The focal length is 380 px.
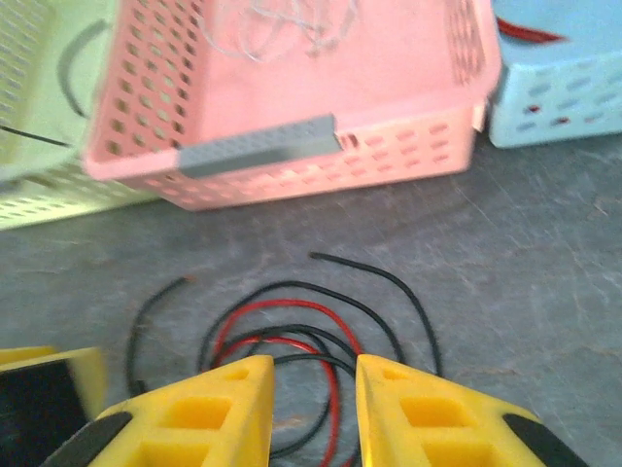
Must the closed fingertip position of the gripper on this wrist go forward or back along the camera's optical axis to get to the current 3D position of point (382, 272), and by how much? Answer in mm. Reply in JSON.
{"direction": "forward", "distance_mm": 121}

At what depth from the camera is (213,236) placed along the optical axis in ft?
0.862

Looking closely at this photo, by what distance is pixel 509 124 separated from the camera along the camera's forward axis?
18.8cm

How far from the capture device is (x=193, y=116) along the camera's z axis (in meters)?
0.293

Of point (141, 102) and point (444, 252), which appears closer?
point (444, 252)

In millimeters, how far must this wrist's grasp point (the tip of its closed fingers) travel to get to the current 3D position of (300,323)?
131

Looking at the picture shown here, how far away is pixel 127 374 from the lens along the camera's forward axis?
0.808ft

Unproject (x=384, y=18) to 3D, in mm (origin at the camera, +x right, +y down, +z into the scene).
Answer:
(50, -151, 270)

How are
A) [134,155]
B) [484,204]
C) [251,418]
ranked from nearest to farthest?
[251,418], [484,204], [134,155]

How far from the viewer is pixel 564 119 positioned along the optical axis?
7.21 inches

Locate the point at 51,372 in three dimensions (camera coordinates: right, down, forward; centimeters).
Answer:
(-10.9, 5.9, 15.6)

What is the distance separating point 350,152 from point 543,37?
0.142 m

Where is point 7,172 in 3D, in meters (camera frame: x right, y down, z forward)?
(-0.181, -0.034, 0.221)

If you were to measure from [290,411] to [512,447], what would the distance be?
0.173 m

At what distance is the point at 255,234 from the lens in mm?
252

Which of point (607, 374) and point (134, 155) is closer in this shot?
point (607, 374)

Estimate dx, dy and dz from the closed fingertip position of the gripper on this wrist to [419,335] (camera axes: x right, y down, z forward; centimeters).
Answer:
(5.5, 2.0, 10.6)

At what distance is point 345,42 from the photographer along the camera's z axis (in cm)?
27.5

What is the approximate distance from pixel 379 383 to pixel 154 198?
0.257 metres

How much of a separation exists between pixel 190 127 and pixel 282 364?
18.6cm

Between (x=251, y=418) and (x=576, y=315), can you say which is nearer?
(x=251, y=418)

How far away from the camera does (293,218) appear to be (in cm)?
24.7

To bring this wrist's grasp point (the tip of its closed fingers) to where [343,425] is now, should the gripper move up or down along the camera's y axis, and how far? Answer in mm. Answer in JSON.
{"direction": "down", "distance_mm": 67}

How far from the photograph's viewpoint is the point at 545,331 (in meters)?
0.181

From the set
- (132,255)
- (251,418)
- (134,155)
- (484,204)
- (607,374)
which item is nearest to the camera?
(251,418)

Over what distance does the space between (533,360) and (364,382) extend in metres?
0.141

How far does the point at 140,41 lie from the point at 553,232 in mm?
278
